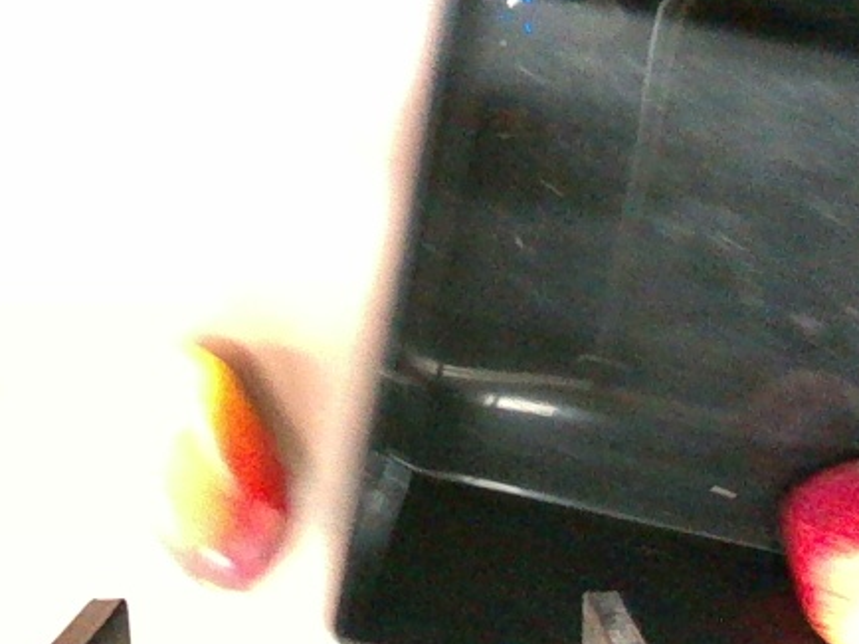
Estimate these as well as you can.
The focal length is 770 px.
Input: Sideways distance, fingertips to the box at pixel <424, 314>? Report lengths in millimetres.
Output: right 16
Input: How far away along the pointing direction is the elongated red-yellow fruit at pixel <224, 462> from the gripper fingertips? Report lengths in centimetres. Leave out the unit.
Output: 16.3
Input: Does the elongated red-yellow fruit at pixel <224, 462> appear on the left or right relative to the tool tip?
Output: left
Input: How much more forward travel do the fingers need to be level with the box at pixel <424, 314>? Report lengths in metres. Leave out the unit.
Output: 0.171
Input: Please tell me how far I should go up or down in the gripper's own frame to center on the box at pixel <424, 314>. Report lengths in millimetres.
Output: up 51
